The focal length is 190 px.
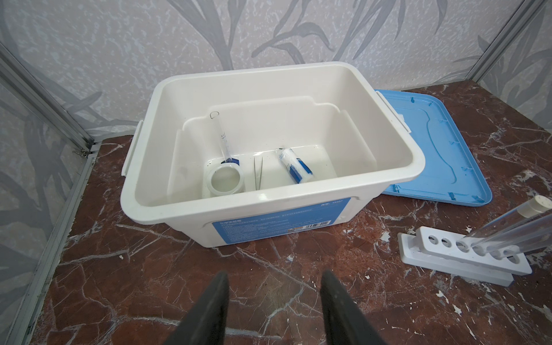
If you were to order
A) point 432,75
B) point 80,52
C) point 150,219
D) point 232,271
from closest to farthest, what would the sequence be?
point 150,219
point 232,271
point 80,52
point 432,75

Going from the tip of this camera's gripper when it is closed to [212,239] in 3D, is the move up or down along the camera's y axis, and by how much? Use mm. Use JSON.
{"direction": "down", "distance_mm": 44}

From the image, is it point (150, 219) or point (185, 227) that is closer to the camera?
point (150, 219)

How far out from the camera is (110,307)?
0.28m

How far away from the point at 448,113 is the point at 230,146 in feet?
1.87

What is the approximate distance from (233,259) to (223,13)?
44.0 cm

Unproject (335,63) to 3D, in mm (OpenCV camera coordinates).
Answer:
(106, -176, 337)

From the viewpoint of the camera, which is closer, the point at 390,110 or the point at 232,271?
the point at 390,110

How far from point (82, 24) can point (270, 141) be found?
0.39 metres

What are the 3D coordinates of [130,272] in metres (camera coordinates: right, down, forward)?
(-0.230, 0.151, 0.307)

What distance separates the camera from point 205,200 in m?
0.19

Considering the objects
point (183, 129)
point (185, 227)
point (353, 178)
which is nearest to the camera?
point (353, 178)

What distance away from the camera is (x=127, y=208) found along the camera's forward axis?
0.18m

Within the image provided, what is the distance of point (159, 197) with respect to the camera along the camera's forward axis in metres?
0.23

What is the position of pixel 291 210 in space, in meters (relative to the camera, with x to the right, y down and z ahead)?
(0.020, 0.046, 0.243)

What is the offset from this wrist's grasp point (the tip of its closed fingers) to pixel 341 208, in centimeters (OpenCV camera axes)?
(9.5, -0.2, 18.2)

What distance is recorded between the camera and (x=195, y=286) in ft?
0.98

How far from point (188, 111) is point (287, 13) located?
0.954ft

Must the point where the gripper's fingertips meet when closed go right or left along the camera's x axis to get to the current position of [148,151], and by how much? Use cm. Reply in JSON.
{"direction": "left", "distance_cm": 14.7}

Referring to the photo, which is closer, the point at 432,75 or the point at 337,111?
the point at 337,111

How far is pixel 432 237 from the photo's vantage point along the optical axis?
29.9 cm

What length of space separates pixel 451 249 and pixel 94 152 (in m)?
0.74

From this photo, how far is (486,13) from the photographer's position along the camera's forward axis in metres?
0.53

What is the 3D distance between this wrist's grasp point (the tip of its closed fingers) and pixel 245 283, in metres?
0.24

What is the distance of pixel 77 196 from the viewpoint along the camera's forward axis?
39.5 cm

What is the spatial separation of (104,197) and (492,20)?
3.514 ft

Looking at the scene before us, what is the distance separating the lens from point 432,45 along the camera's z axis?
0.56 m
